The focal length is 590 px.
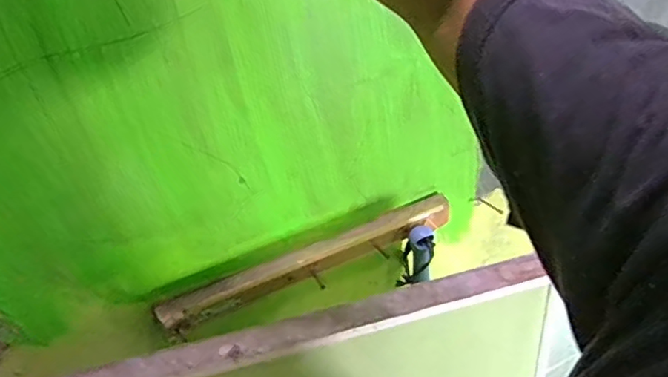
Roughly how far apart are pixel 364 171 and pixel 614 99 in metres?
0.472

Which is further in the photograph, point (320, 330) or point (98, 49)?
point (320, 330)

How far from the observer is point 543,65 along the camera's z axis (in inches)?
11.09

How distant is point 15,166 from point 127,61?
0.142 metres

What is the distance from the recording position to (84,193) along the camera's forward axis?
58.0 cm

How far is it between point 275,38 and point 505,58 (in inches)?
13.05

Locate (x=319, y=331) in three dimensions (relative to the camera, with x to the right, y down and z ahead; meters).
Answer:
(-0.015, 0.147, 0.602)

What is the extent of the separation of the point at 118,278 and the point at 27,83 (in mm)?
242

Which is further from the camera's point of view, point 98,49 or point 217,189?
point 217,189

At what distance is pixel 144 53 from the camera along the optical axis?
1.743 feet

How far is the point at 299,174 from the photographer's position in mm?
683

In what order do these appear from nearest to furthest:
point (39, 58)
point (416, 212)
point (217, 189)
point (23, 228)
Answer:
point (39, 58)
point (23, 228)
point (217, 189)
point (416, 212)

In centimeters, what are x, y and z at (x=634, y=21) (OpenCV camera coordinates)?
(15.1, -8.4, 29.3)

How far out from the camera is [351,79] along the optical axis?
0.643m

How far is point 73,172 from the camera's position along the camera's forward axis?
0.563 metres

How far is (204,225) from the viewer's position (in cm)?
66.4

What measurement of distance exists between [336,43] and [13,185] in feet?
1.115

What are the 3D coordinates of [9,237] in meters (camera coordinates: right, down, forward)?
(-0.313, 0.047, 0.567)

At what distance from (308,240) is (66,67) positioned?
1.156 ft

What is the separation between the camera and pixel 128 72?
1.754 feet

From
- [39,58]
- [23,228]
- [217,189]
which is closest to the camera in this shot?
[39,58]

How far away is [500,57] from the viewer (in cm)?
29.1

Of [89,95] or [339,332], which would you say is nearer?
[89,95]
